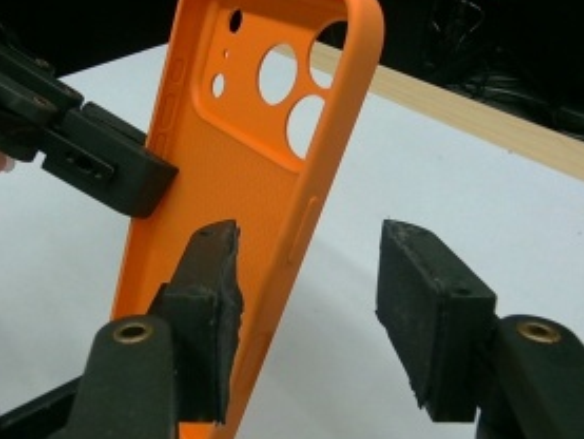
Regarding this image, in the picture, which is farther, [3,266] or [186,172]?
[3,266]

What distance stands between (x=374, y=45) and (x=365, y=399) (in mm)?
177

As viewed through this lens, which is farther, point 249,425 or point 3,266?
point 3,266

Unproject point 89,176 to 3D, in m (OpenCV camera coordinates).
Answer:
(-0.066, -0.014, 0.147)

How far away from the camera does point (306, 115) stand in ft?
1.42

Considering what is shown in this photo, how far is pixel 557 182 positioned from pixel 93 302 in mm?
343

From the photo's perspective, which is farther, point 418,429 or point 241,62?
point 418,429

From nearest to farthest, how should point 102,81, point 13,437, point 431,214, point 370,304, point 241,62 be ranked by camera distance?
point 13,437 < point 241,62 < point 370,304 < point 431,214 < point 102,81

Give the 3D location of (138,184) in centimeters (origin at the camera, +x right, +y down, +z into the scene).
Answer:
(-5.2, -1.2, 15.2)

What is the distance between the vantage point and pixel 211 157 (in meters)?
0.15

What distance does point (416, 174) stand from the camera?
364 mm

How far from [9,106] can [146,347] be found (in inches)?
4.25

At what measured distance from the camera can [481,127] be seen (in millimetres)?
454

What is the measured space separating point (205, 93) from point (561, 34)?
75.66 inches

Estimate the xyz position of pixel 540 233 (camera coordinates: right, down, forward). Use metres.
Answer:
(0.167, 0.009, 0.316)

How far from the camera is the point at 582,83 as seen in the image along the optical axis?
5.666ft

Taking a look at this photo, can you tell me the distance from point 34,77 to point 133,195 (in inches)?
2.13

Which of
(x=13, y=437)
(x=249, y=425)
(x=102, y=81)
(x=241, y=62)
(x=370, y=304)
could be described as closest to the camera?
(x=13, y=437)

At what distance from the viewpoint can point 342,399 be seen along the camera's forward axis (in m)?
0.23

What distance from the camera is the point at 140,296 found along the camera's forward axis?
0.580 ft

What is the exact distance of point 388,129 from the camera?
412 mm

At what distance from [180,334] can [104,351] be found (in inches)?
0.45

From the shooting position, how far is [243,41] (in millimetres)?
138
